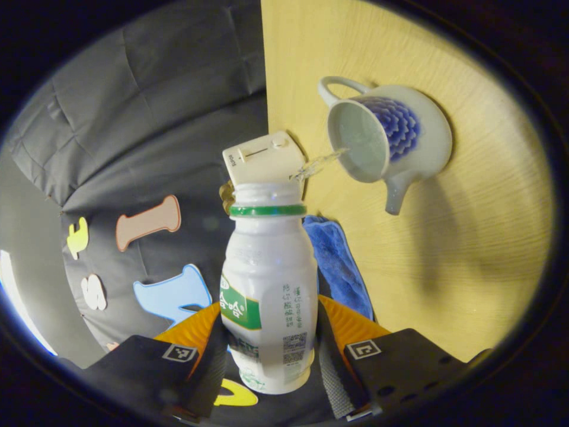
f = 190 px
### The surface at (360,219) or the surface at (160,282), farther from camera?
Of the pair the surface at (360,219) and the surface at (160,282), the one farther out is the surface at (160,282).

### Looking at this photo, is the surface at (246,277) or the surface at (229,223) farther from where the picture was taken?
Of the surface at (246,277) and the surface at (229,223), the one with the larger depth is the surface at (229,223).

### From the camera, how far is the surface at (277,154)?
The depth at the surface at (277,154) is 358 mm.

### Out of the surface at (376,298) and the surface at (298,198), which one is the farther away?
Comparing the surface at (376,298) with the surface at (298,198), the object at greater depth is the surface at (376,298).

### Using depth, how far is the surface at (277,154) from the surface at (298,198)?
Between the surface at (277,154) and the surface at (298,198), the distance is 290 mm.

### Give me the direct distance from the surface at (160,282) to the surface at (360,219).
The distance of the surface at (160,282) from the surface at (360,219) is about 603 mm.

